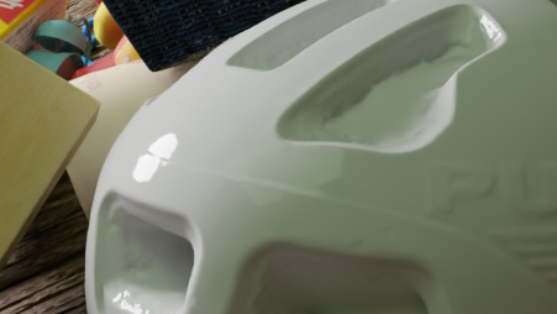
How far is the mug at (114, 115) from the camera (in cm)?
65.6
